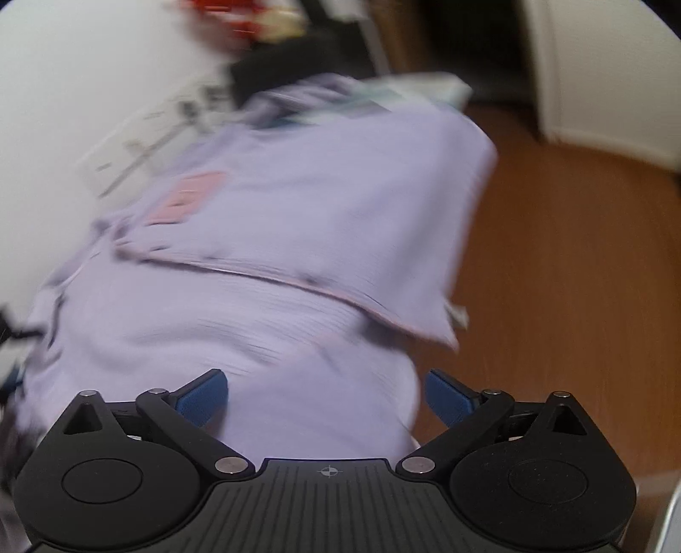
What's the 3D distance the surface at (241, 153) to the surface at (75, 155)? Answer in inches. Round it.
I get 15 inches.
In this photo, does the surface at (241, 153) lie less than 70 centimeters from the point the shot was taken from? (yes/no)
yes
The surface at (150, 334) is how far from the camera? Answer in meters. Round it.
Somewhere near 0.25 meters.
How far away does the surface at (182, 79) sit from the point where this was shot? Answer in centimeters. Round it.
Roughly 61 centimeters.
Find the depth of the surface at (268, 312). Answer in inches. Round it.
About 8 inches from the camera.
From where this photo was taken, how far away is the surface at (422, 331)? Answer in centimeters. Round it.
22 centimeters, roughly.
